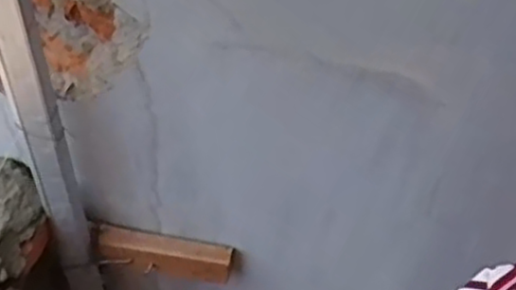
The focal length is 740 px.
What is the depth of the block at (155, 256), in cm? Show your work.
Edge pixels: (93, 240), (232, 268)
Real span ≈ 17.5 cm
Span in the image = √((232 - 93)² + (268 - 240)²) = 142 px
Depth = focal length · real span / span in the image = 740 · 17.5 / 142 = 91.2 cm
